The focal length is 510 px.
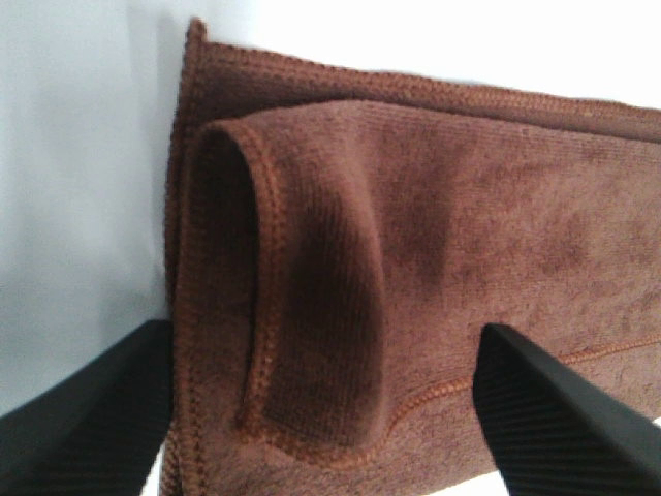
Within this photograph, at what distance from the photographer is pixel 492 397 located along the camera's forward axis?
0.366ft

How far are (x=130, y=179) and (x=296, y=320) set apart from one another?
0.048 metres

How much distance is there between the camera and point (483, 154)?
15.8 centimetres

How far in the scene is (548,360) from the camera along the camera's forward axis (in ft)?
0.329

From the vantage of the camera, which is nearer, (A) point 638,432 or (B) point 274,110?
(A) point 638,432

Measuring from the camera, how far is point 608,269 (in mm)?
201

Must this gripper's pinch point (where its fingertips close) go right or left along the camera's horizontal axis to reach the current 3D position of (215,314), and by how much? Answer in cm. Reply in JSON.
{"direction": "left", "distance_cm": 2.6}

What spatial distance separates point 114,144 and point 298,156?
4.1 cm

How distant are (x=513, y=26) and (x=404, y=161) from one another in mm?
54

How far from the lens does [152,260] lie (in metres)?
0.119

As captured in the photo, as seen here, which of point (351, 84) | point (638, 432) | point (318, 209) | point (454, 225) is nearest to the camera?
point (638, 432)

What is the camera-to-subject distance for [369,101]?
135 mm

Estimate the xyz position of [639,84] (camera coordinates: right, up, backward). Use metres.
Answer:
(0.112, 0.051, -0.185)

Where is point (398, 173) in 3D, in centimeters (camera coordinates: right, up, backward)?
(2.0, 1.5, -14.5)

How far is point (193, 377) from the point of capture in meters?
0.118

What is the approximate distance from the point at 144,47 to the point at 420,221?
0.088 meters

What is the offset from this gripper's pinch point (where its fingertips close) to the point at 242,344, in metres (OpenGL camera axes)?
(-0.021, 0.003, -0.003)

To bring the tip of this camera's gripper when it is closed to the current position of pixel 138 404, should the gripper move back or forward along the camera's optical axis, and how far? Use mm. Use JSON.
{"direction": "back", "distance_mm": 23}

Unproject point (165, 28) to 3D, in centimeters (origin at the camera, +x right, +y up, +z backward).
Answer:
(-3.5, 4.2, -11.0)

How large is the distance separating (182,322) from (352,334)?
0.127 ft

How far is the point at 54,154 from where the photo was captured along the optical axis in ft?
0.347

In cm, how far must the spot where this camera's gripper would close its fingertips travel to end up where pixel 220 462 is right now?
3.8

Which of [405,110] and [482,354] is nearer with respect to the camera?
[482,354]

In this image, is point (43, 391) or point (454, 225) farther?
point (454, 225)

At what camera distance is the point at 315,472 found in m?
0.152

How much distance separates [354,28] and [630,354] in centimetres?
18.8

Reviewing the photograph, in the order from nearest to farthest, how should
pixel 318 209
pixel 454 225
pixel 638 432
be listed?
pixel 638 432
pixel 318 209
pixel 454 225
